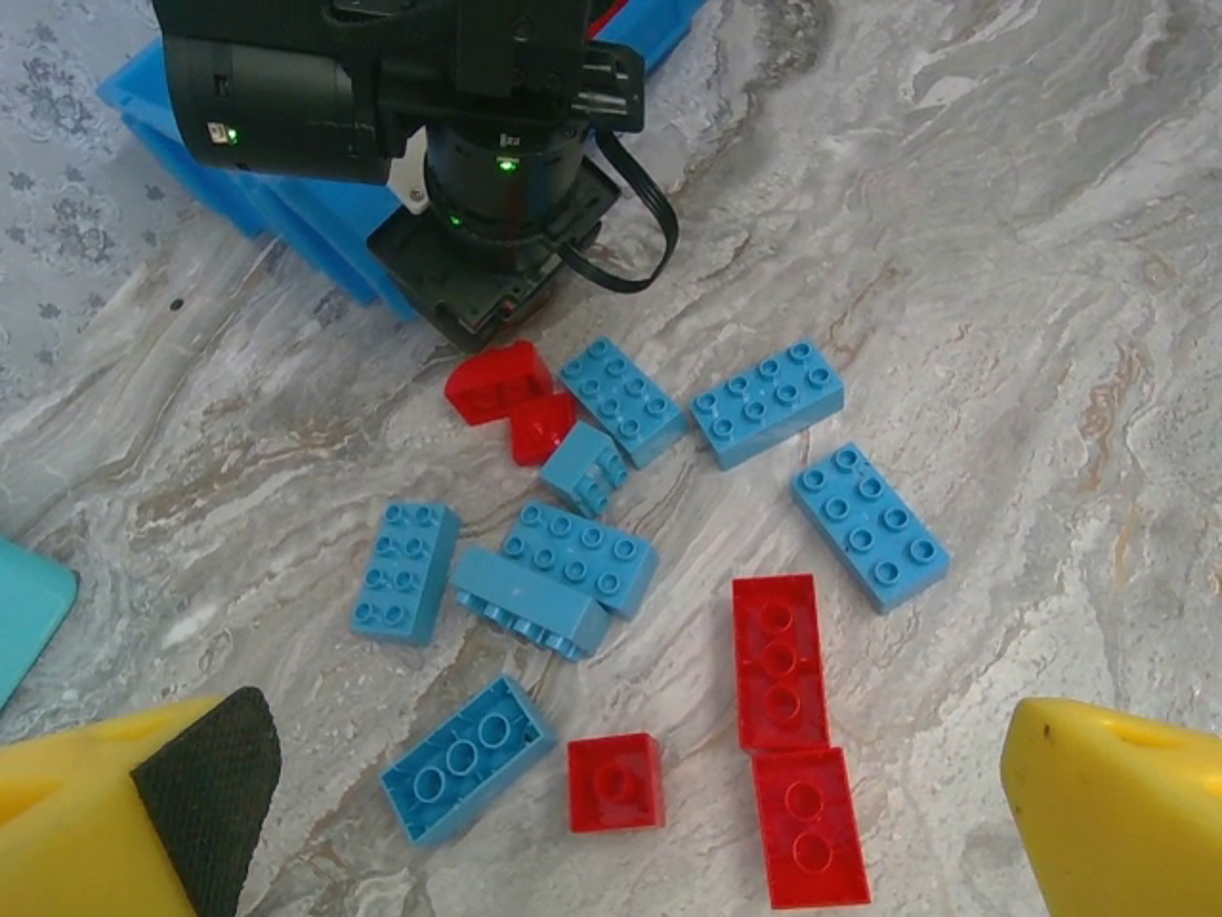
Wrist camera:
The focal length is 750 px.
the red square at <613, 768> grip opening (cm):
3.4
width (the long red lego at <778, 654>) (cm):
3.2
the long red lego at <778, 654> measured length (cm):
6.3
